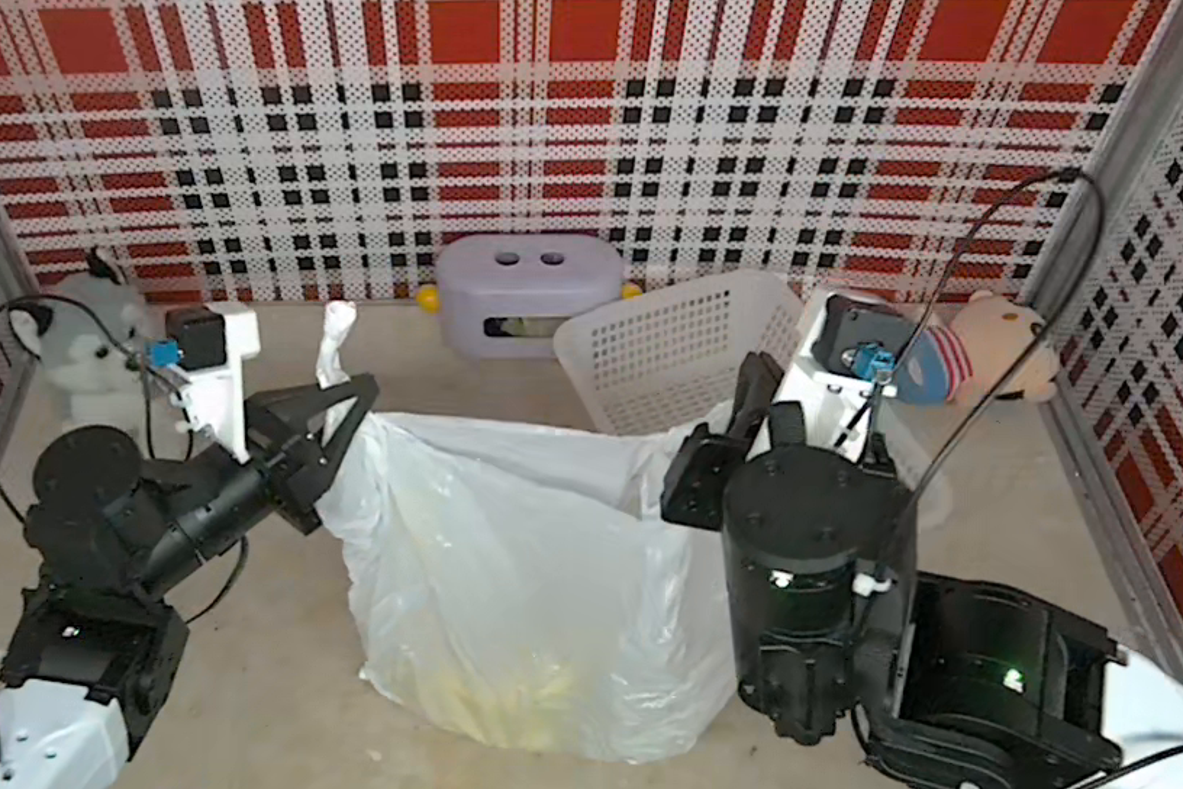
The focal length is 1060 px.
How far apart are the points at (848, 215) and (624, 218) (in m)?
0.254
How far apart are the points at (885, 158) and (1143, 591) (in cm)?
50.9
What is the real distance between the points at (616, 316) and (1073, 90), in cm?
50.6
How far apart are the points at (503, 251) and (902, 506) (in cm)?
80.6
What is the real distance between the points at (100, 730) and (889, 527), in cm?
39.6
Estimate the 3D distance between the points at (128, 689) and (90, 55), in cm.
69.3
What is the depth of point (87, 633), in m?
0.585
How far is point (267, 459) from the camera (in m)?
0.618
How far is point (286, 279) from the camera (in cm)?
126.3
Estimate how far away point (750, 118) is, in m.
1.101
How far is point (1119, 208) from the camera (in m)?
1.122
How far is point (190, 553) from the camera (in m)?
0.630
